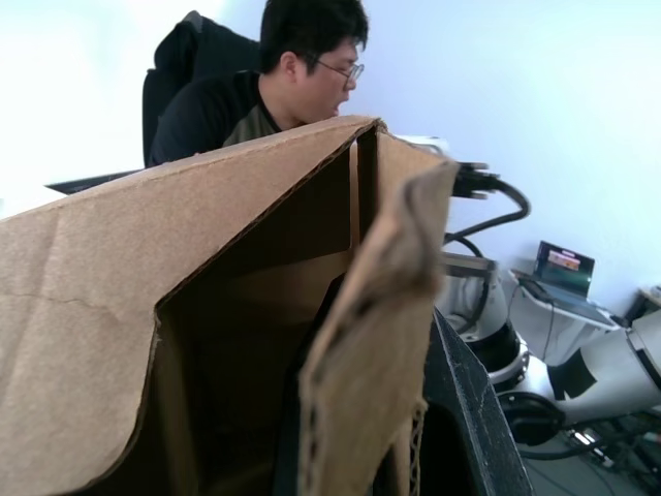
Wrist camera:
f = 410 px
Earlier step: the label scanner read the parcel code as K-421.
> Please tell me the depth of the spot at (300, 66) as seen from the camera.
89.8 cm
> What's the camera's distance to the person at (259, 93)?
92.3 cm
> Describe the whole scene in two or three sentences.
A brown cardboard box with open flaps is seen close up, next to a black container-like object. Behind it, a person with dark hair and glasses faces to the right in front of a pale wall. On the right are white and black robotic arm parts, cables and an open laptop on a small table.
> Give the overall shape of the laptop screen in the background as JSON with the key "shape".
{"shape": "rectangular"}
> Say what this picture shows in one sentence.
An open cardboard box fills the foreground, with a person wearing glasses behind it and robotic equipment and a laptop off to the right.
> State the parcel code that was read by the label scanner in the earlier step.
The parcel code read by the scanner was K-421.
